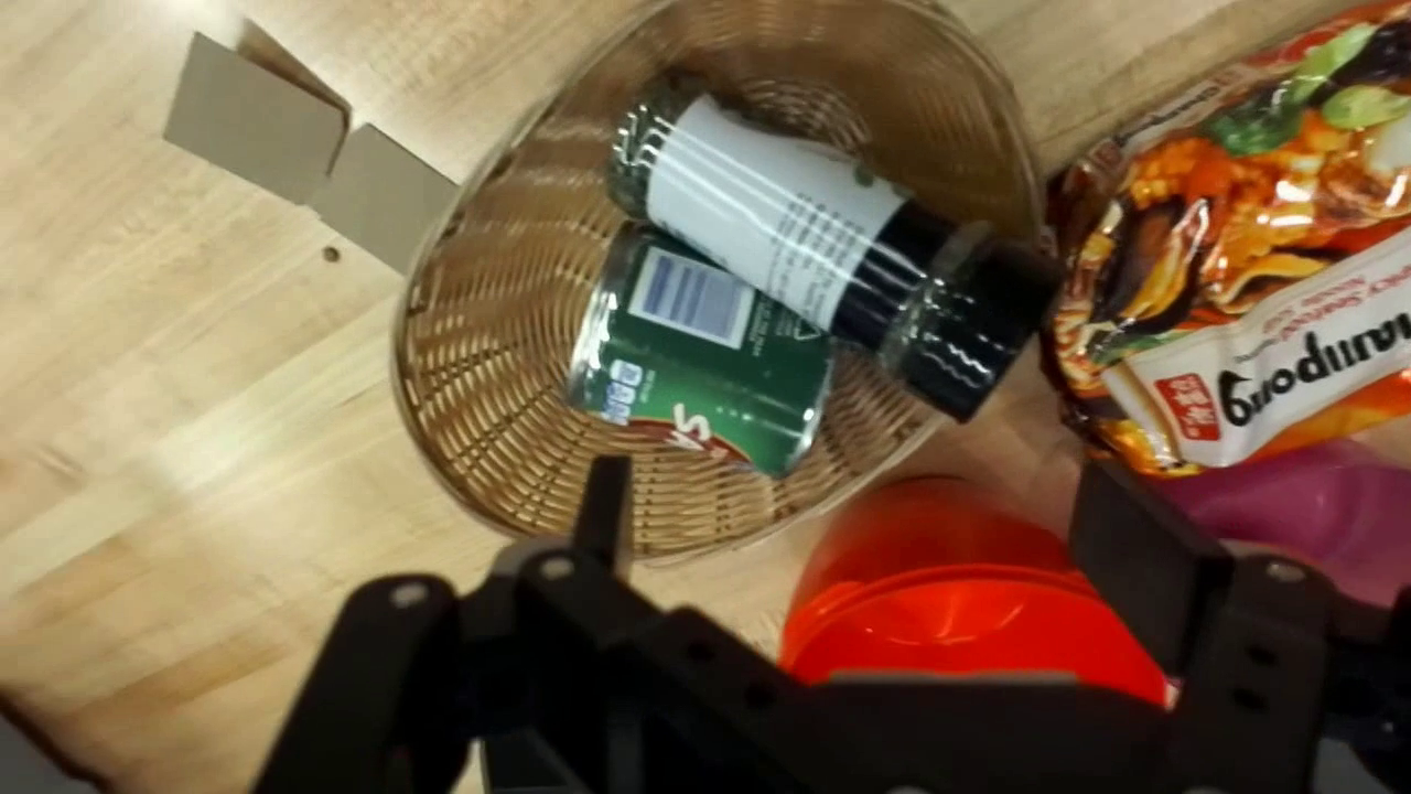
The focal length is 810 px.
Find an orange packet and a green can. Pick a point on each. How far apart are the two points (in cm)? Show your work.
Orange packet: at (1245, 253), depth ≈ 23.5 cm
Green can: at (707, 358), depth ≈ 23.5 cm
Offset in the image plane ≈ 15.9 cm
Depth offset = 23.5 - 23.5 = 0.0 cm
Total distance = √(offset in the image plane² + depth offset²) = √(15.9² + 0.0²) = 15.9 cm
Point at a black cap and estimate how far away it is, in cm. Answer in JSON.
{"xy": [977, 321], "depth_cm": 20.0}
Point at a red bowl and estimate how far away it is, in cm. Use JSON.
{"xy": [958, 617], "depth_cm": 37.3}
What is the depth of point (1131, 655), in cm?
29.4
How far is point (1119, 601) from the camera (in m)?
0.143
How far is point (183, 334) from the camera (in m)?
0.333
